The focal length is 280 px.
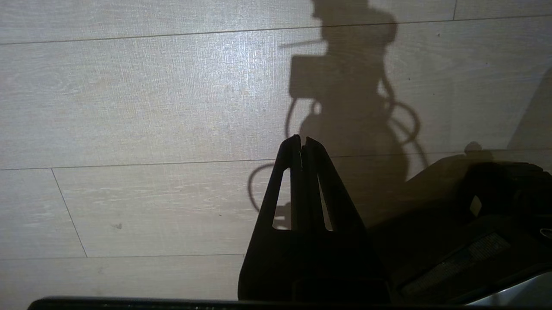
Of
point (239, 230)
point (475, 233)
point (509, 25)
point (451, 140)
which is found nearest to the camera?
point (475, 233)

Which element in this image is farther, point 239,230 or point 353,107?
point 239,230

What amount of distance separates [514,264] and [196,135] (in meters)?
0.416

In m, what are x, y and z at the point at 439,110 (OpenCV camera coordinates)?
(0.247, -0.070, 0.427)

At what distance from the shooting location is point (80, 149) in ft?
1.514

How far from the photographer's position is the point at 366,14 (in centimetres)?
37.8

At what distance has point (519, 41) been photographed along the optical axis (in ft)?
1.272

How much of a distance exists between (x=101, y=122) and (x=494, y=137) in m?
0.624

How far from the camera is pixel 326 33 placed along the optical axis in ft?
1.272

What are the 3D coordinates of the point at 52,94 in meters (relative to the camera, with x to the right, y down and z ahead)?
(-0.346, -0.094, 0.427)

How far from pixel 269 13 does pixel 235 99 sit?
127 mm

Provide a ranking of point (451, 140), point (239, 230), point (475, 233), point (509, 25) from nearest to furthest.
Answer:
1. point (475, 233)
2. point (509, 25)
3. point (451, 140)
4. point (239, 230)

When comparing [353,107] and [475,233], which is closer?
[475,233]

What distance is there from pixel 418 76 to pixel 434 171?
0.163 m

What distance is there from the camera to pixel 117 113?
17.13 inches

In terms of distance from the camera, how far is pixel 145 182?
482 millimetres

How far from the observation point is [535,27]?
1.249ft

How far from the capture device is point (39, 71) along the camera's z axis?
1.357ft

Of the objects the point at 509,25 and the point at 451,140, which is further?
the point at 451,140

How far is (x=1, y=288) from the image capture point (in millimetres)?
598

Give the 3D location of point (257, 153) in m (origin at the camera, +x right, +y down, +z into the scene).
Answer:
(-0.033, -0.005, 0.457)

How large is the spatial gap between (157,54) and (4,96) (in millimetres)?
259

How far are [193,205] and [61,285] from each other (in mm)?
378
